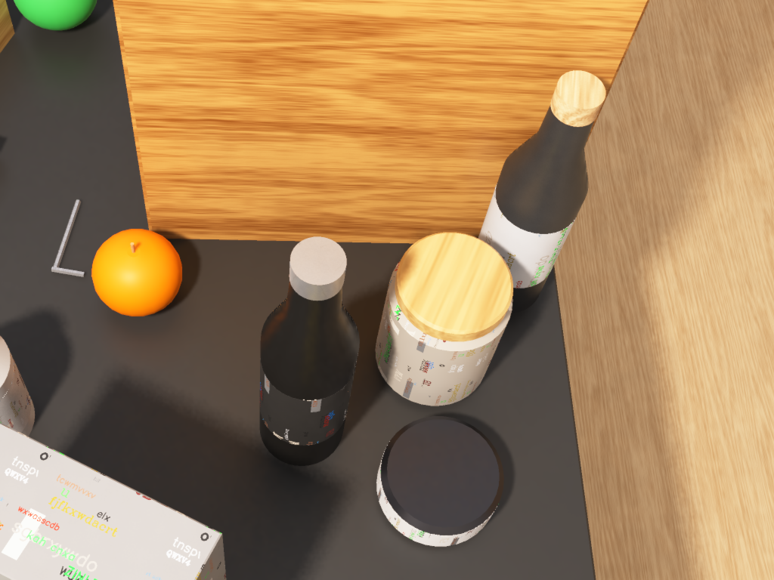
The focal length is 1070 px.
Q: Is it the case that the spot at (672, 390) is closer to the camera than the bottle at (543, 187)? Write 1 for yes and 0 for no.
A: 0
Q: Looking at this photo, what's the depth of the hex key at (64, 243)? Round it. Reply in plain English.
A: The distance from the camera to the hex key at (64, 243) is 0.81 metres.
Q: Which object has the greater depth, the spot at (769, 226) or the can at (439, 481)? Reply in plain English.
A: Of the two, the spot at (769, 226) and the can at (439, 481), the farther is the spot at (769, 226).
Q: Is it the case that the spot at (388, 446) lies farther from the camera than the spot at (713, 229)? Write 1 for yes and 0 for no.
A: 0
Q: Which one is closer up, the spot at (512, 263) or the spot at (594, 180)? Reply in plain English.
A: Weighing the spot at (512, 263) against the spot at (594, 180) for camera distance, the nearer is the spot at (512, 263).
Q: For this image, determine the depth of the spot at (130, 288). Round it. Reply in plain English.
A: From where the picture was taken, the spot at (130, 288) is about 0.75 metres away.
